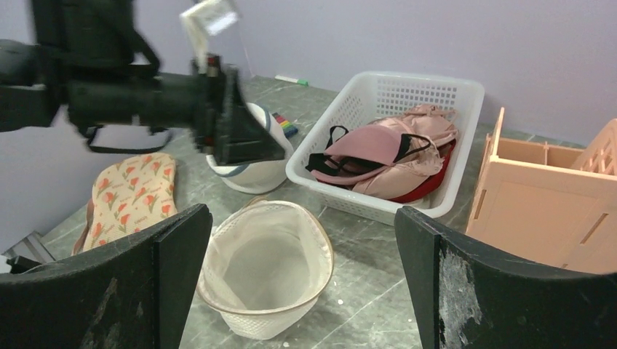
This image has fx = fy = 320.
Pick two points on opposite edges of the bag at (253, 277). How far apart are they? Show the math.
Physical span ≈ 15.7 cm
Edges: (218, 311), (316, 219)
Span in pixels = √((316 − 218)² + (311 − 219)²) = 134 px
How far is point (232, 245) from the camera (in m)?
0.42
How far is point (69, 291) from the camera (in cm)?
6.4
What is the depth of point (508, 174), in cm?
24.1
